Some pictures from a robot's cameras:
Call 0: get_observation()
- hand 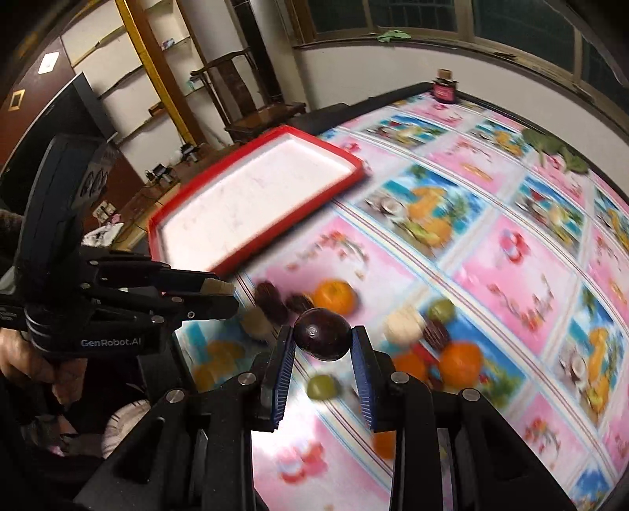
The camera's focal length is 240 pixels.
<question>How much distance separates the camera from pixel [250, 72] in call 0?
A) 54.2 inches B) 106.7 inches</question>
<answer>A</answer>
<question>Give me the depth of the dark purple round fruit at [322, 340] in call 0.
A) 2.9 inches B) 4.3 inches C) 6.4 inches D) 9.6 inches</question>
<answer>B</answer>
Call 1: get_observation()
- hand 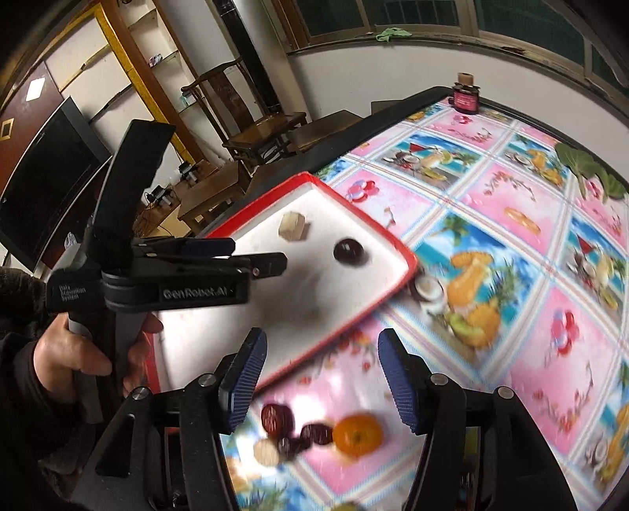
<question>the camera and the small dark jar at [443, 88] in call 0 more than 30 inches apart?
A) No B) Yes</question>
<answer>A</answer>
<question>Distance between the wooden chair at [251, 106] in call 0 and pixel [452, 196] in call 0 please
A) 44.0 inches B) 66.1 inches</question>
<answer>B</answer>
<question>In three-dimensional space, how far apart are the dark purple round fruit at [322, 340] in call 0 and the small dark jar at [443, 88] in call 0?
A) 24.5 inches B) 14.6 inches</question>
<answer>A</answer>
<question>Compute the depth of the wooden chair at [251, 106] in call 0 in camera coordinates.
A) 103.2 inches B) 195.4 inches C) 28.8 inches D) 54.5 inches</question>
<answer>D</answer>
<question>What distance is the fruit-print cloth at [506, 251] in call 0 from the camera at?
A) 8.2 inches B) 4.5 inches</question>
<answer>A</answer>
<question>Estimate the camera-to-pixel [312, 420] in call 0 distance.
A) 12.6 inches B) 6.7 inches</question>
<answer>B</answer>
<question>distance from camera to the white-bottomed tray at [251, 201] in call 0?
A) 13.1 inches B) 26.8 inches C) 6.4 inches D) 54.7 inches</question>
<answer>A</answer>
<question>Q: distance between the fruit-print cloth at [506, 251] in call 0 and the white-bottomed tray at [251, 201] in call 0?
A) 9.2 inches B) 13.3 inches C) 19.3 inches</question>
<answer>B</answer>
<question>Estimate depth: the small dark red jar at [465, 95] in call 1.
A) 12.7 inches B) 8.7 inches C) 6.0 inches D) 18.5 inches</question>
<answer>A</answer>
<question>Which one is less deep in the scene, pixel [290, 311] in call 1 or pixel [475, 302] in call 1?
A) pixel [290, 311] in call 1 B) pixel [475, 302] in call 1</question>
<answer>B</answer>
